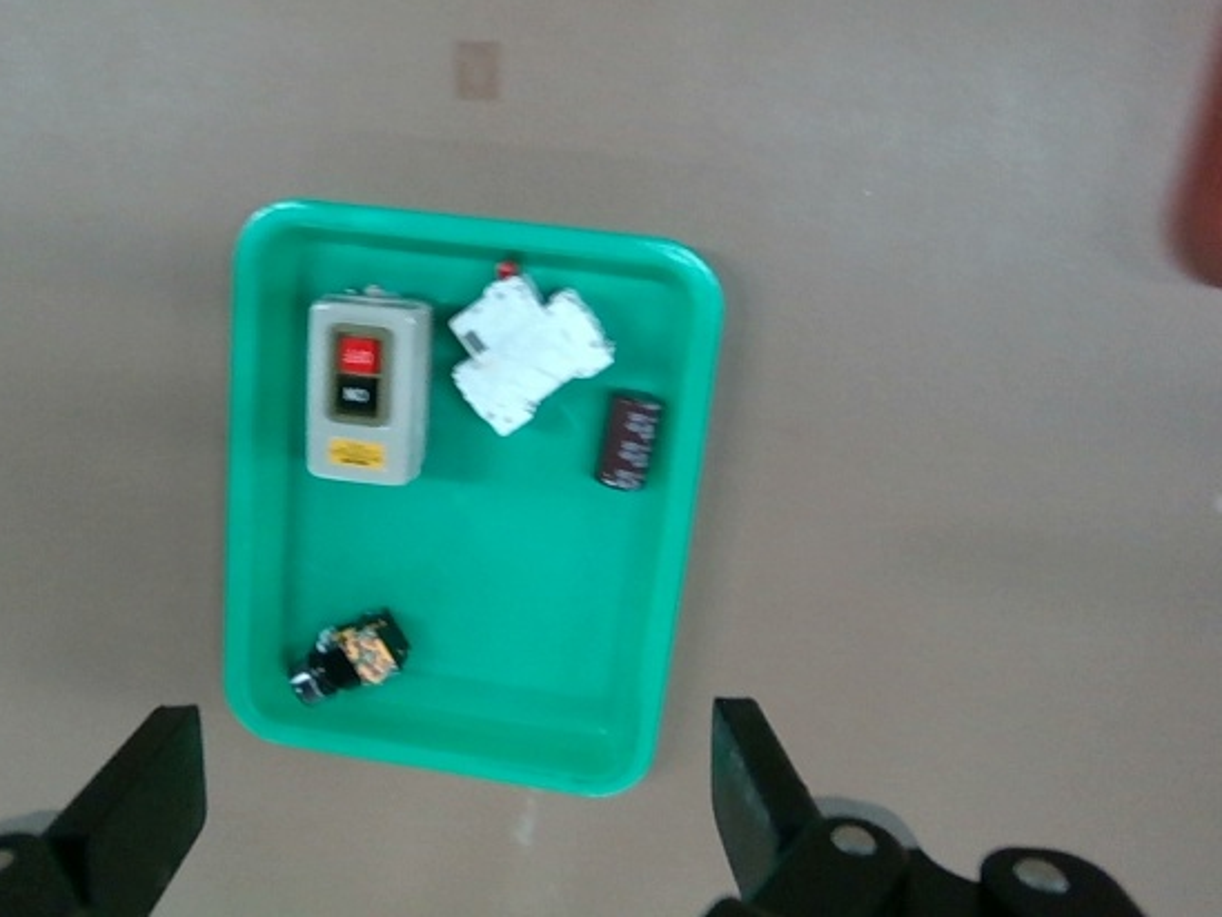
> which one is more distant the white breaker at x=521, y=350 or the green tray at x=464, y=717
the green tray
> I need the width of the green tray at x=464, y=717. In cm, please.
about 26.3 cm
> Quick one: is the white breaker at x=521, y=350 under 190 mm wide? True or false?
true
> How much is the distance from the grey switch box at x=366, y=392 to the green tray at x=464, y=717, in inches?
about 8.9 in
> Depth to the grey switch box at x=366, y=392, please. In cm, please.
about 44.9 cm
